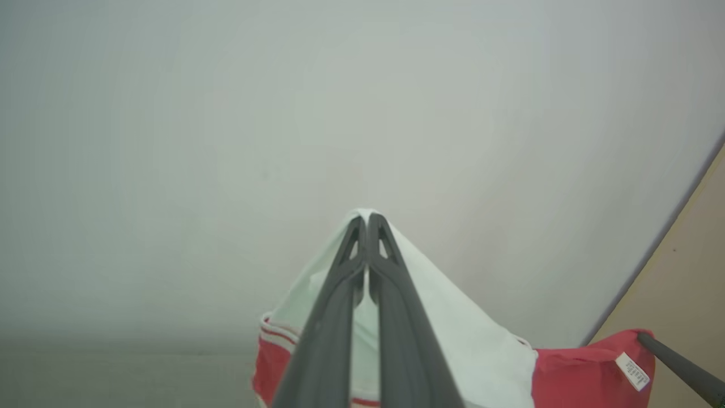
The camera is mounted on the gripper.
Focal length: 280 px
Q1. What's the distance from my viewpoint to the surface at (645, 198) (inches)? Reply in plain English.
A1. Maybe 35.4 inches.

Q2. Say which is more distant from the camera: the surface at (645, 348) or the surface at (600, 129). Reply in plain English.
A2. My answer is the surface at (600, 129).

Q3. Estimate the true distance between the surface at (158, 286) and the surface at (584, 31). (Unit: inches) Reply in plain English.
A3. Looks like 38.2 inches.

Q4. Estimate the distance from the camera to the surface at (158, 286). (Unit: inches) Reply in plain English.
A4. Close to 18.0 inches.

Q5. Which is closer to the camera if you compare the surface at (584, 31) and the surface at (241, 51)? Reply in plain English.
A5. It's the surface at (241, 51).

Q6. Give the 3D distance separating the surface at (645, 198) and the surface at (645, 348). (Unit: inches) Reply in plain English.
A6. About 36.5 inches.

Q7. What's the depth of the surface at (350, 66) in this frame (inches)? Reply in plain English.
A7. It's roughly 17.7 inches from the lens.

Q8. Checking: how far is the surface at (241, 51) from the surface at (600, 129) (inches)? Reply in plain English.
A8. roughly 33.7 inches

